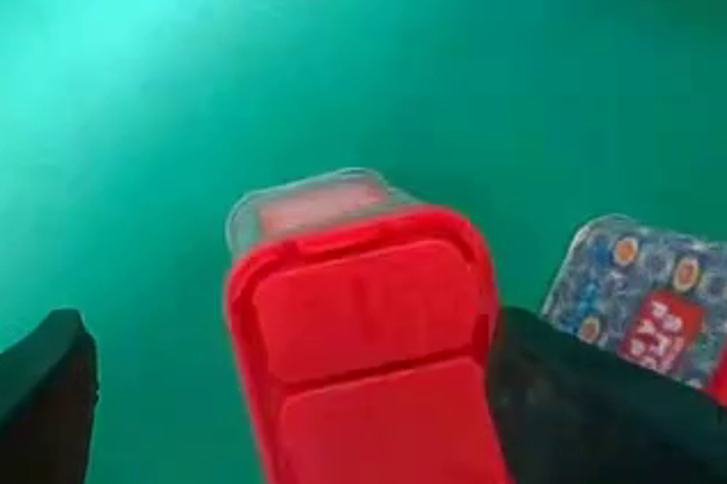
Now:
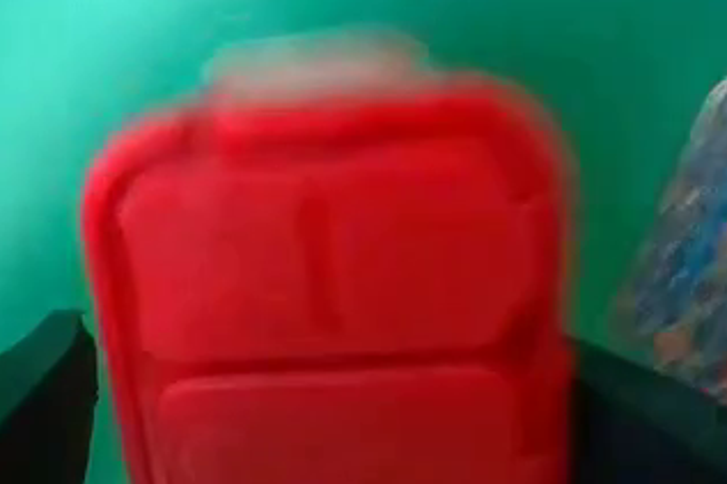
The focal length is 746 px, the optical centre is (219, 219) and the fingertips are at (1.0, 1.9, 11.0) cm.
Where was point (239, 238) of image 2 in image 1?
[320, 304]
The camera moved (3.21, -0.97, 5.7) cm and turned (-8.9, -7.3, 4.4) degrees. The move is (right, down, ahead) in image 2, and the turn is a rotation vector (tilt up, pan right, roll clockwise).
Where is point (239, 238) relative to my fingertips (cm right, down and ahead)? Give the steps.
Same point in image 1: (320, 304)
Lens distortion: small
With the camera's turn undone = (320, 304) rotated by (8.9, 7.3, -4.4) degrees = (420, 177)
Parallax in x = 420 - 239 = 181 px
Pixels from centre = 420 - 219 = 201 px
Depth = (focal length × move right - pixels from centre × move ahead) / parallax = (746 × 3.21 - 201 × 5.7) / 181 = (2394.66 - 1145.7) / 181 = 1248.96 / 181 = 6.9 cm
Right of the camera = (x - centre x) × depth / focal length = (239 - 219) × 6.9 / 746 = 0.2 cm
Down from the camera = (y - centre y) × depth / focal length = (238 - 219) × 6.9 / 746 = 0.2 cm
From the fingertips = (right, down, depth) - fingertips = (0.2, 0.2, 6.9) - (1.0, 1.9, 11.0) = (-0.8, -1.7, -4.1) cm
Between the fingers? no
